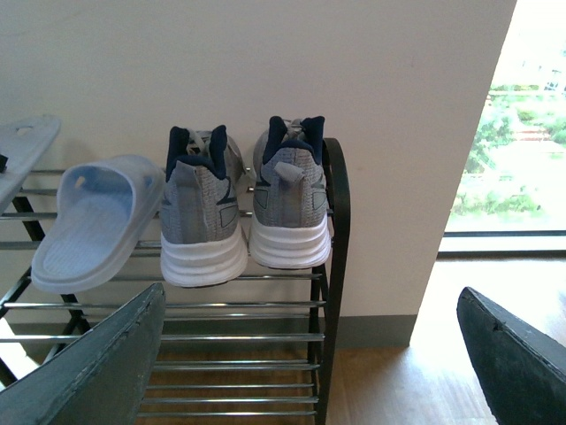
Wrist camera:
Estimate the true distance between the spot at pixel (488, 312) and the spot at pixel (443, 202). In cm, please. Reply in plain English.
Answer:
The segment joining the spot at pixel (488, 312) and the spot at pixel (443, 202) has a length of 56.0 centimetres.
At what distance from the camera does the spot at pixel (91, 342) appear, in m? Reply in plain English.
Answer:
The camera is separated from the spot at pixel (91, 342) by 0.073 metres.
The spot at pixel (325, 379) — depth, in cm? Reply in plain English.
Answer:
The spot at pixel (325, 379) appears at a camera distance of 52.9 centimetres.
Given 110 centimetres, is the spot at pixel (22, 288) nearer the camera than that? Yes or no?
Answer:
Yes.
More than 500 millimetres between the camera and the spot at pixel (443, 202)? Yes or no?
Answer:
Yes.
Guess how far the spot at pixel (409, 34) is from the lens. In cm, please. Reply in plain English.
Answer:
From the viewpoint of this photo, the spot at pixel (409, 34) is 45.4 centimetres away.
